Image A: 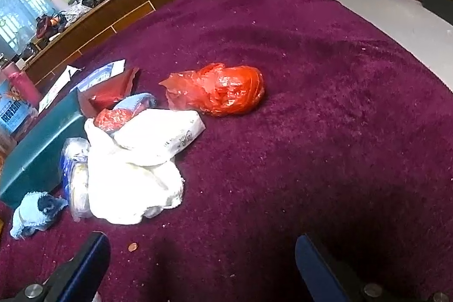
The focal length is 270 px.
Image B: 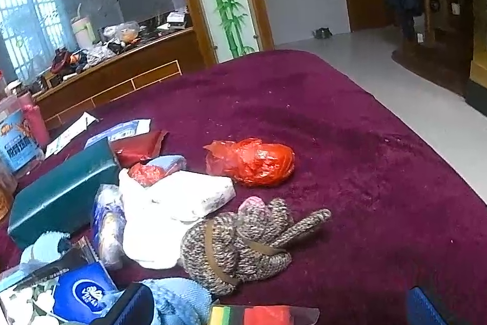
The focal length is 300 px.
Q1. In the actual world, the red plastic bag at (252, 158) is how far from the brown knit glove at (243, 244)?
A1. Roughly 0.093 m in a straight line.

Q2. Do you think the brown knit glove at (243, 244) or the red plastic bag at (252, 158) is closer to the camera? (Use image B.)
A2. It's the brown knit glove.

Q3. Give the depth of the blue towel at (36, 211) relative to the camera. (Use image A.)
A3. The blue towel at (36, 211) sits about 0.208 m away.

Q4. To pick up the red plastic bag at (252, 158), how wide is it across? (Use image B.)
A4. Approximately 0.041 m.

